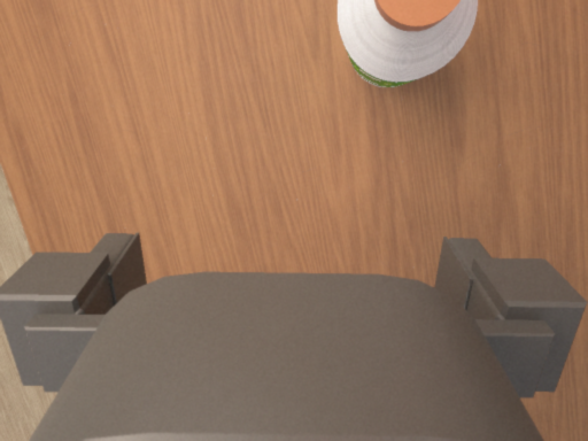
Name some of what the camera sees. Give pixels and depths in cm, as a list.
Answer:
- bottle (399,46): 17.8 cm

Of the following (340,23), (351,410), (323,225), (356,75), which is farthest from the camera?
(323,225)

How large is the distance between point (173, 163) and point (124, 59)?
8.7 cm

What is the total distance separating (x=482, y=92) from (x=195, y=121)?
0.698 feet

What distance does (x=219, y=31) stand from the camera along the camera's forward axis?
33.2 centimetres

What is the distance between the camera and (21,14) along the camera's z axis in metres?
0.351

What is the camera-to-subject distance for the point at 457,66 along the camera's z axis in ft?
1.031

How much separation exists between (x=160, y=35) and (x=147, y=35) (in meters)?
0.010

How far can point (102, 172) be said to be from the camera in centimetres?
37.5

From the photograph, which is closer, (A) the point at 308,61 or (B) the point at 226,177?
(A) the point at 308,61

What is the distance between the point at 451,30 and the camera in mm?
178

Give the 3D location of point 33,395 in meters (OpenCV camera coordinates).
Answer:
(-0.841, 0.567, 1.459)

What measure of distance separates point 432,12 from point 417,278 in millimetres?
246

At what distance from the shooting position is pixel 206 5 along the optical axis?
1.080 ft

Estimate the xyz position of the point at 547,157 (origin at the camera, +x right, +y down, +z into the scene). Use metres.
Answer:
(0.180, -0.045, 0.321)

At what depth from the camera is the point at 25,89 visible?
0.367 m

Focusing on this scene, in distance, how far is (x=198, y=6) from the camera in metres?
0.330

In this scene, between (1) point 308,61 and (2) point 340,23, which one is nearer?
(2) point 340,23
